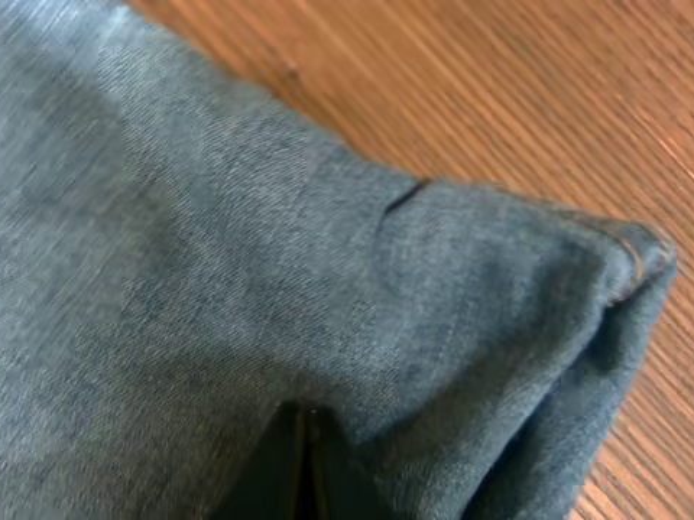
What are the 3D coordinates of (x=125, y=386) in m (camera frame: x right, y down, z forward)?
(-0.052, 0.029, 0.105)

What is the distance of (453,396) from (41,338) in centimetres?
9.8

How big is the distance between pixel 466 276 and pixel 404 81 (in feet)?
0.179

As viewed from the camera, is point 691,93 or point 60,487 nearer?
point 60,487

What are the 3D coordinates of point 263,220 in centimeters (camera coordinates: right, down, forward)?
(-2.0, -1.0, 11.3)

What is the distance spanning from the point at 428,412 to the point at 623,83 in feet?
0.355

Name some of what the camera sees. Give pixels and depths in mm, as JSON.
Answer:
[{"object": "jeans", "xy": [135, 233], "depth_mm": 110}]

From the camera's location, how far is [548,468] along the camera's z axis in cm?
11.5

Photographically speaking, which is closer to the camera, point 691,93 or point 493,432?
point 493,432

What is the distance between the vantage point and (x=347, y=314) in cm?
11.4

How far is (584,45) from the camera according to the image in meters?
0.139

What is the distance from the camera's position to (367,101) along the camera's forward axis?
12.5cm

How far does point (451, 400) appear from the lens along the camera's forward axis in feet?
0.376

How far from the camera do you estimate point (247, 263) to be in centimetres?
11.2

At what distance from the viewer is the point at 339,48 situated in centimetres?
12.6

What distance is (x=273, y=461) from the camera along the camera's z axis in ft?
0.223

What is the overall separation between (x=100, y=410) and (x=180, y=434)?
0.062 ft
